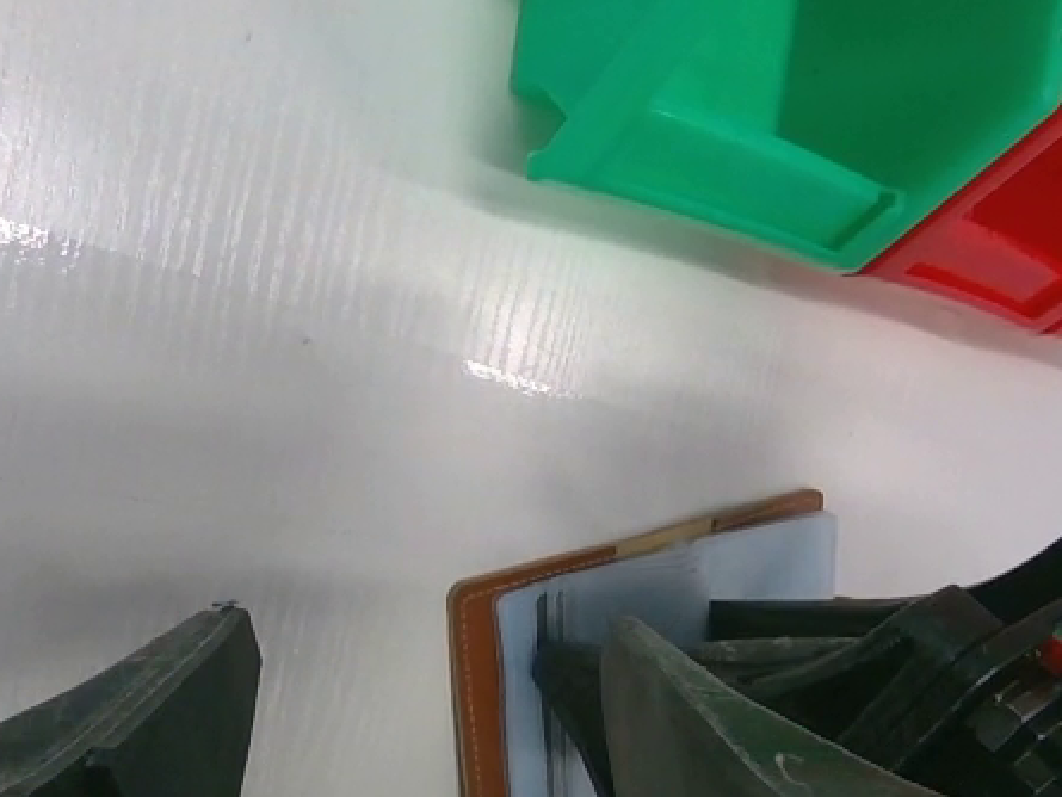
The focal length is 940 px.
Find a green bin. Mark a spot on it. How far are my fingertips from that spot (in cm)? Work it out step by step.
Where the fingertips would meet: pixel (422, 626), depth ≈ 15.0 cm
Green bin: pixel (793, 96), depth ≈ 27.5 cm
Forward = object depth − fingertip depth = 27.5 − 15.0 = 12.5 cm
Right of the fingertips ≈ 10.6 cm
Down from the fingertips ≈ -14.3 cm
Distance = √(forward² + right² + down²) = √(12.5² + 10.6² + (-14.3)²) = 21.8 cm
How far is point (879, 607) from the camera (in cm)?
25.2
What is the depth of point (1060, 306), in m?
0.325
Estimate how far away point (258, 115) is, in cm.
19.4
